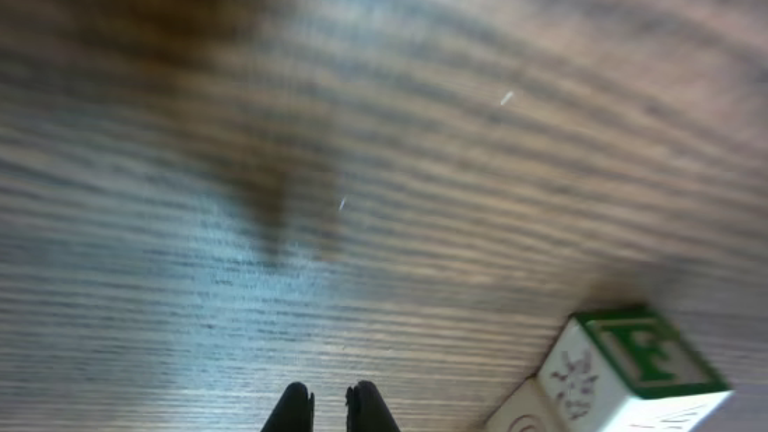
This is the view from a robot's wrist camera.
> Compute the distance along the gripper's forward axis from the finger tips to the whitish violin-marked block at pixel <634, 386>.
0.7 inches.
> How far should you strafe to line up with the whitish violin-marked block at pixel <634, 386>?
3.2 inches right.
